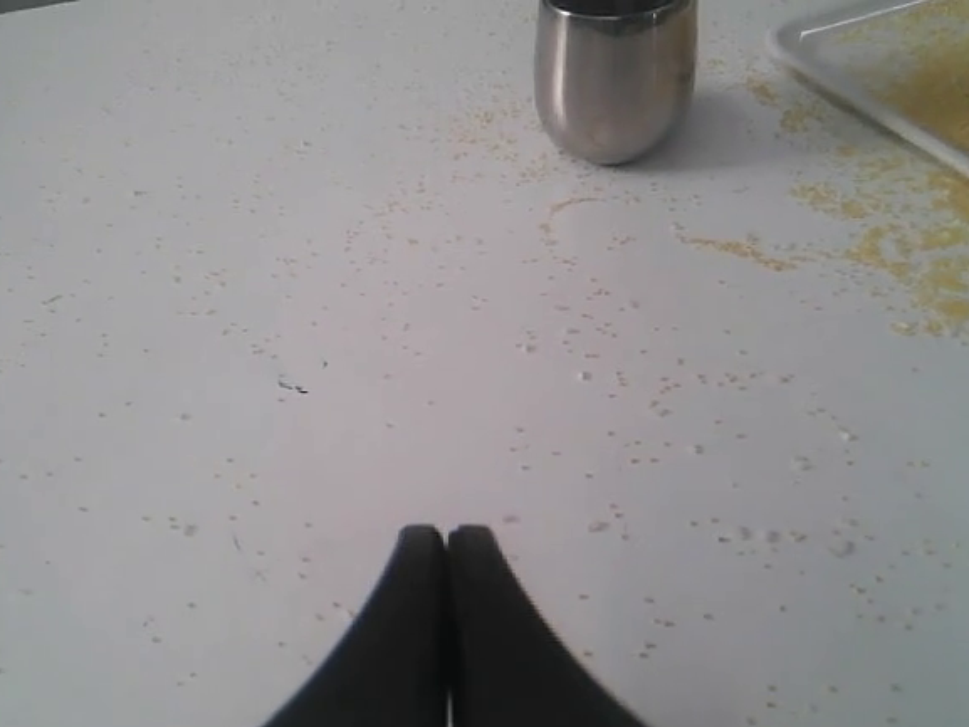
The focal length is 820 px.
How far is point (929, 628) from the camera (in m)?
0.232
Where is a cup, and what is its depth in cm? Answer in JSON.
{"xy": [615, 59], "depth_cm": 35.7}
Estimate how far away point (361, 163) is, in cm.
43.5
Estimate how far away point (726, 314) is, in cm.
32.4
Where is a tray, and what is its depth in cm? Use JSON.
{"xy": [892, 59], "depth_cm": 43.1}
